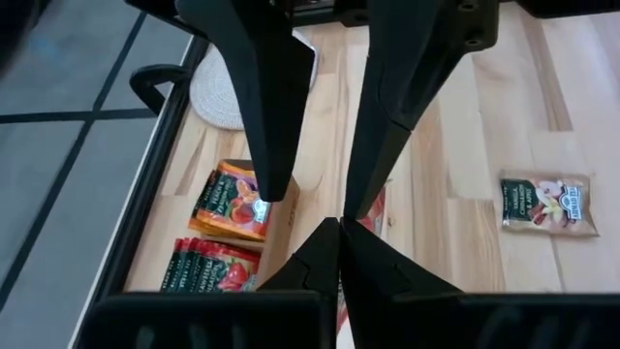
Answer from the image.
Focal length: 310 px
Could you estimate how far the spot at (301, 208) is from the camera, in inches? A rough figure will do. 14 inches
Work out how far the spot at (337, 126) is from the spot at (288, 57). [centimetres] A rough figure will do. 28 centimetres
